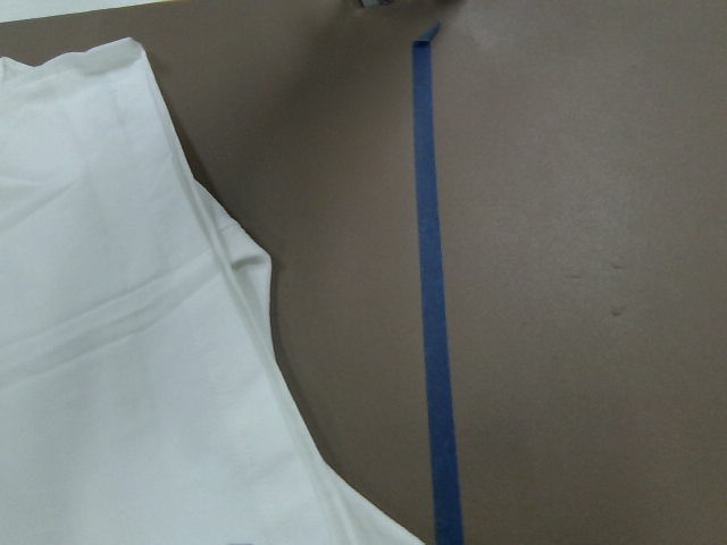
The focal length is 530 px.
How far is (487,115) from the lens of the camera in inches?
10.45

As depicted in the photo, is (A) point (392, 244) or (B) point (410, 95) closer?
(A) point (392, 244)

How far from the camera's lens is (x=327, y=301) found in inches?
9.23

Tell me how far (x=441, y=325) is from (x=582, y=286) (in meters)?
0.062

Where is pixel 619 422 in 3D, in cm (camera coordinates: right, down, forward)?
(9.7, 5.8, 19.9)

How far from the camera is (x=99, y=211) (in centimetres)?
27.0

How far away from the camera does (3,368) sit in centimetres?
24.0

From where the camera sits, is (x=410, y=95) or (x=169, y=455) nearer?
(x=169, y=455)

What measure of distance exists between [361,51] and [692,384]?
0.752ft

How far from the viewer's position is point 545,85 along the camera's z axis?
0.268 m

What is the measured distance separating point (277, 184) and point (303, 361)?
0.093 meters

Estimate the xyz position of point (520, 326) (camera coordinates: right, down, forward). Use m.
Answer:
(0.065, 0.023, 0.219)

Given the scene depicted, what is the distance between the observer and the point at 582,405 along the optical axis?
203mm

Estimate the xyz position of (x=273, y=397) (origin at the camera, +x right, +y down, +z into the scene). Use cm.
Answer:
(-3.8, 5.3, 21.9)

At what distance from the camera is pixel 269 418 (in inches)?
8.46

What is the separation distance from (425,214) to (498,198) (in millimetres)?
35

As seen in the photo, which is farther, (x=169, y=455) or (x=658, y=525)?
(x=169, y=455)

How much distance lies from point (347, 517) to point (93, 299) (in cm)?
15.4

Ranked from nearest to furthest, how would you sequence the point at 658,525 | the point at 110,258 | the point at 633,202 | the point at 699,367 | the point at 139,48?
the point at 658,525, the point at 699,367, the point at 633,202, the point at 110,258, the point at 139,48

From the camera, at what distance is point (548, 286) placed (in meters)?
0.225

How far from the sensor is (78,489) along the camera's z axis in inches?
8.35

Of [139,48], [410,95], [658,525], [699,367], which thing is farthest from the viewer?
[139,48]

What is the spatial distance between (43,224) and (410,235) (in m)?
0.190
